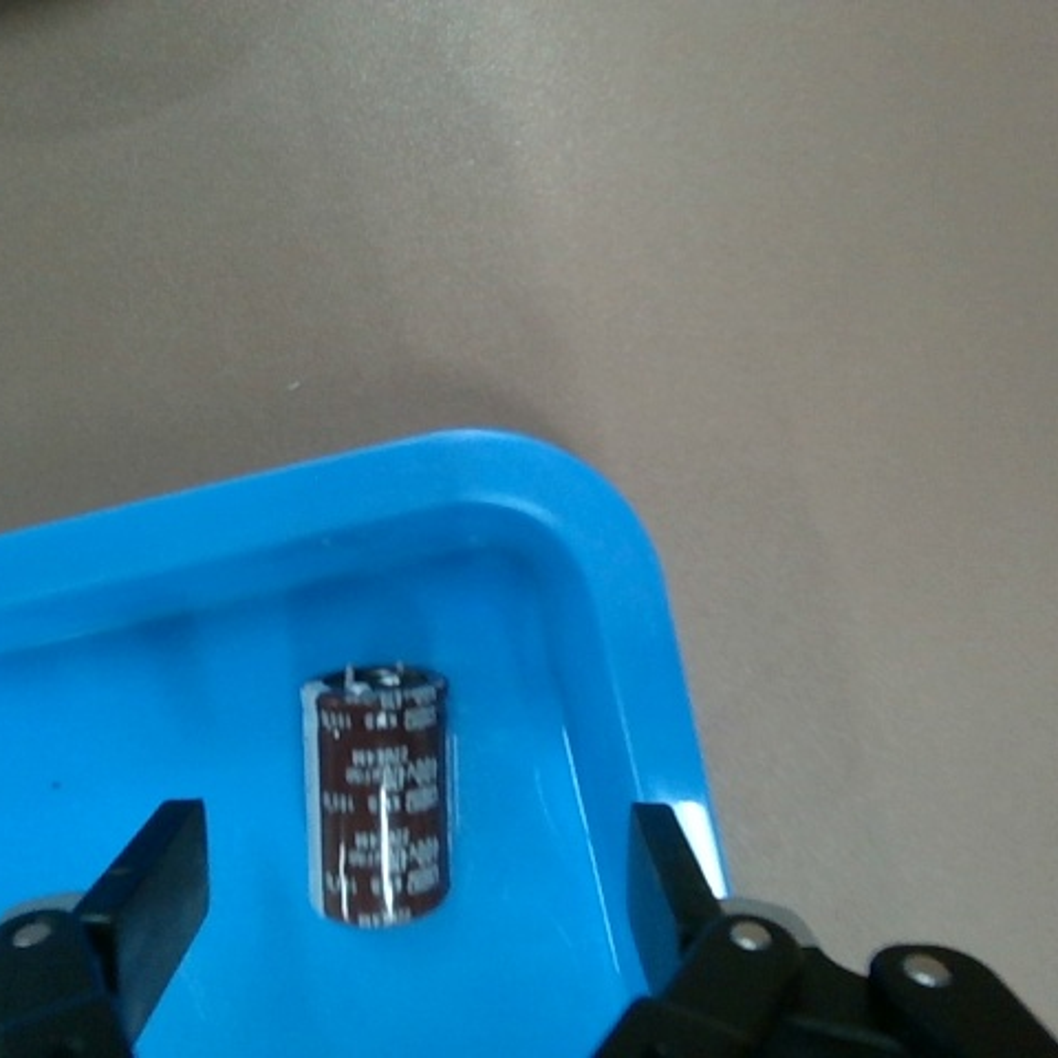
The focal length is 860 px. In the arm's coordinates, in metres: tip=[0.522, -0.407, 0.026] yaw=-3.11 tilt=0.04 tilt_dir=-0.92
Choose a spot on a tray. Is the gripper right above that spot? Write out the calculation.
Tray: at (23, 662)
Spot straight below the gripper: (421, 836)
Error right in the picture ≈ -0.091 m
Error up in the picture ≈ 0.035 m
Picture right, in the arm's axes = (cos(yaw), sin(yaw)) = (cos(-3.11), sin(-3.11)) = (-1.000, -0.032)
Picture up, in the arm's axes = (-sin(yaw), cos(yaw)) = (0.032, -1.000)
Move = error right * picture right + error up * picture up = -0.091 * (-1.000, -0.032) + 0.035 * (0.032, -1.000) = (0.092, -0.032) m
Target = tip + move = (0.522, -0.407) + (0.092, -0.032) = (0.614, -0.439) m
Distance to move = sqrt(0.092^2 + (-0.032)^2) = 0.097 m
Lined up (within 0.02 m)? 0.097 >= 0.02, so no
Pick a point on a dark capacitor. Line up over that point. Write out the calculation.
Dark capacitor: at (382, 796)
Spot straight below the gripper: (421, 836)
Error right in the picture ≈ -0.008 m
Error up in the picture ≈ 0.009 m
Picture right, in the arm's axes = (cos(yaw), sin(yaw)) = (cos(-3.11), sin(-3.11)) = (-1.000, -0.032)
Picture up, in the arm's axes = (-sin(yaw), cos(yaw)) = (0.032, -1.000)
Move = error right * picture right + error up * picture up = -0.008 * (-1.000, -0.032) + 0.009 * (0.032, -1.000) = (0.008, -0.009) m
Target = tip + move = (0.522, -0.407) + (0.008, -0.009) = (0.530, -0.416) m
Distance to move = sqrt(0.008^2 + (-0.009)^2) = 0.012 m
Lined up to begin with (within 0.02 m)? 0.012 < 0.02, so yes
